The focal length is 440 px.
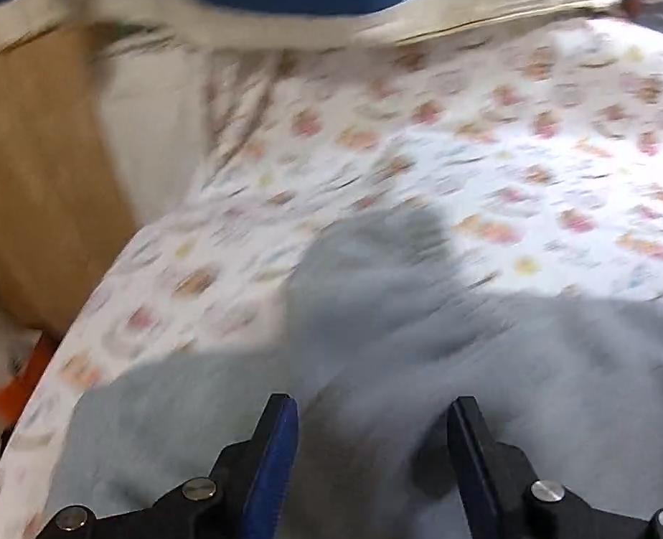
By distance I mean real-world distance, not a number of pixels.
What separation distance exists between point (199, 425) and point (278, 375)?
0.151 feet

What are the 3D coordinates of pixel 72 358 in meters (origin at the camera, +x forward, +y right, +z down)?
(0.268, -0.183, 0.059)

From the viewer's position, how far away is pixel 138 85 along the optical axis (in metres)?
0.461

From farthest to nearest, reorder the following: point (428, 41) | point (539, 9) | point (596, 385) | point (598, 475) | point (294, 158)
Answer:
point (294, 158), point (428, 41), point (539, 9), point (596, 385), point (598, 475)

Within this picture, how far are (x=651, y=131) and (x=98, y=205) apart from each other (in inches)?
36.94

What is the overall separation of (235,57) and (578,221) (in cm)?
36.1

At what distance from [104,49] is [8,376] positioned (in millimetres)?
864

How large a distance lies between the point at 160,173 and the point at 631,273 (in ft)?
1.686

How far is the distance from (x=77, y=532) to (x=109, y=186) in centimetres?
84.6

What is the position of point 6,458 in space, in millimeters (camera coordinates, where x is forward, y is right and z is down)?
(205, -209, 114)

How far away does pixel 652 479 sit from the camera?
138 mm

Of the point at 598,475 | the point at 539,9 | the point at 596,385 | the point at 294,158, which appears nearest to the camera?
the point at 598,475

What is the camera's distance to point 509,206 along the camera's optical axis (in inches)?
13.13

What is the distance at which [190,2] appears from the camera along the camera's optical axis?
0.363 metres

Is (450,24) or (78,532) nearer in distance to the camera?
(78,532)

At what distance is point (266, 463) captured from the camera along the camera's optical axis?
0.091 m

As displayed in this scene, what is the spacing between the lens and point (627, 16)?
345 millimetres

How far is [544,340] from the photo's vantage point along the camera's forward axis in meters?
0.198

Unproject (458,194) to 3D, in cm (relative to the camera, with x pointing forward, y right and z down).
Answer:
(34.9, 10.4, -6.2)

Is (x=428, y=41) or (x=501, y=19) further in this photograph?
(x=428, y=41)

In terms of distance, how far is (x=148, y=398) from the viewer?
20.5cm

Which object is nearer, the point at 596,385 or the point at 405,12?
the point at 596,385

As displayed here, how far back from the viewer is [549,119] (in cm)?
41.6
